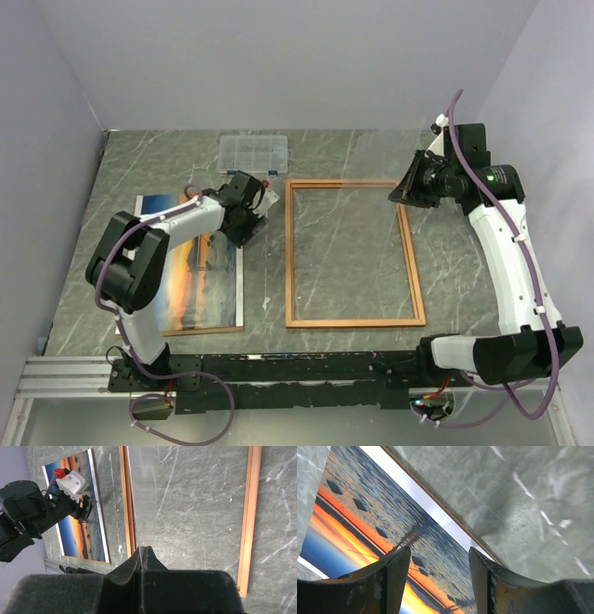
[request] Depth to the spot at <163, 555>, please.
[a] 11 centimetres
[b] 45 centimetres
[c] 23 centimetres
[reply] [b] 45 centimetres
[request] How far is the spot at <0, 525> from me, looking through this camera?
[a] 108 centimetres
[b] 30 centimetres
[c] 71 centimetres
[d] 46 centimetres
[reply] [b] 30 centimetres
[request] The spot at <227, 487> — depth?
[a] 56 centimetres
[b] 34 centimetres
[c] 20 centimetres
[reply] [b] 34 centimetres
[request] Let me know the depth of the spot at <223, 498>.
[a] 50 centimetres
[b] 16 centimetres
[c] 35 centimetres
[d] 24 centimetres
[reply] [c] 35 centimetres
[request] How far is the spot at <67, 526> away from the spot at <0, 525>?
[a] 18 centimetres
[b] 35 centimetres
[reply] [b] 35 centimetres
[request] What distance separates the spot at <174, 506> from the camera?
[a] 28 centimetres
[b] 41 centimetres
[c] 19 centimetres
[reply] [b] 41 centimetres
